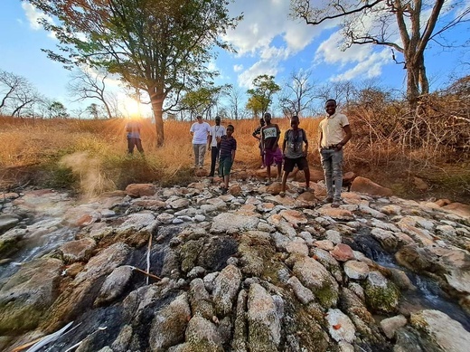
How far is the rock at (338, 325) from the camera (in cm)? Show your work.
Edges: (336, 308), (336, 342)
Physical span ≈ 24.9 cm
Apparent span = 342 − 308 = 34 px
Focal length ≈ 200 px
Depth = focal length × physical span ÷ apparent span = 200 × 24.9 ÷ 34 = 146.5 cm
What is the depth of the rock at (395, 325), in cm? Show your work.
Edges: (384, 334), (403, 315)
Physical span ≈ 20.5 cm
Apparent span = √((403 − 384)² + (334 − 315)²) = 27 px
Depth = focal length × physical span ÷ apparent span = 200 × 20.5 ÷ 27 = 151.9 cm
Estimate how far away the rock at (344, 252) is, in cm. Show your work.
Edges: (330, 252), (353, 252)
Physical span ≈ 25.0 cm
Apparent span = 353 − 330 = 23 px
Depth = focal length × physical span ÷ apparent span = 200 × 25.0 ÷ 23 = 217.4 cm
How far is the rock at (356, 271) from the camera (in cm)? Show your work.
Edges: (344, 270), (369, 270)
Physical span ≈ 25.3 cm
Apparent span = 369 − 344 = 25 px
Depth = focal length × physical span ÷ apparent span = 200 × 25.3 ÷ 25 = 202.4 cm
